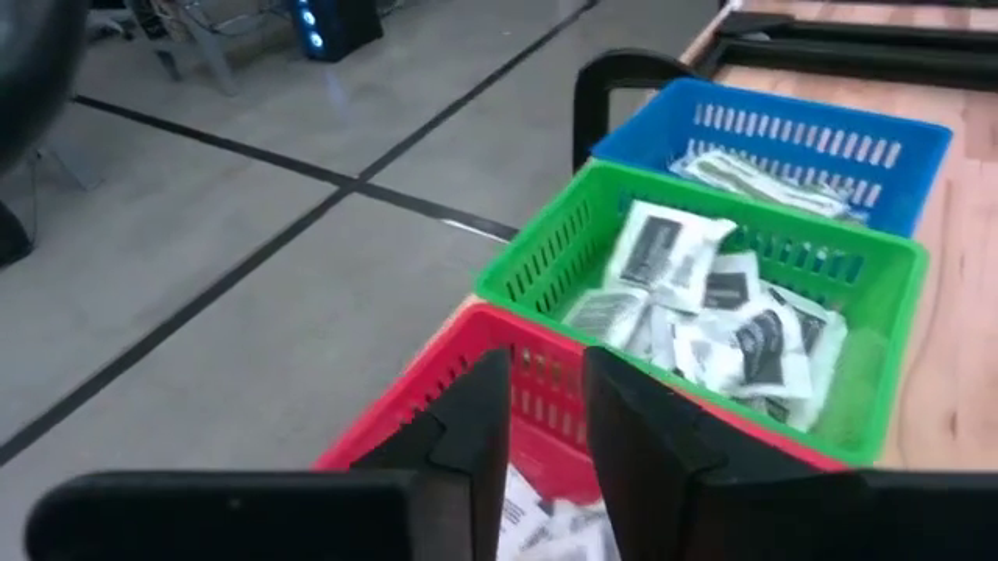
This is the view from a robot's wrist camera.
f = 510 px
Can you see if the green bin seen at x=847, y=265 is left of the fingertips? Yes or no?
No

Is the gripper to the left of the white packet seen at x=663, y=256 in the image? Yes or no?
Yes

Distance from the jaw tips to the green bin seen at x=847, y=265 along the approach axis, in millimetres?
113mm

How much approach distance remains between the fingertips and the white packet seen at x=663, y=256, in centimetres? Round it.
14cm

